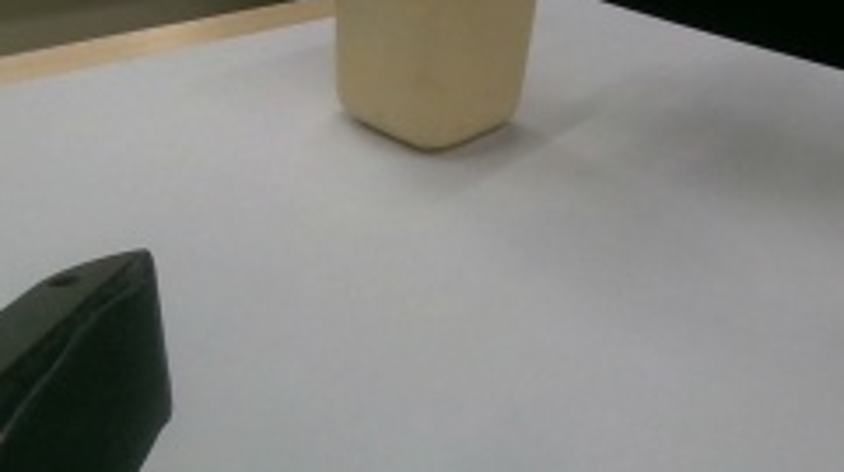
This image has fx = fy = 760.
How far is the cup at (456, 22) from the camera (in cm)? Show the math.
Physical size ≈ 9.9 cm
Edges: (337, 22), (534, 22)
Size in pixels = 534 - 337 = 197 px
Distance = focal length * physical size / size in pixels = 760 * 9.9 / 197 = 38.2 cm
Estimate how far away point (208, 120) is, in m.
0.40
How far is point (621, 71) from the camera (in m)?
0.53
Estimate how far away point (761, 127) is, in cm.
46.5
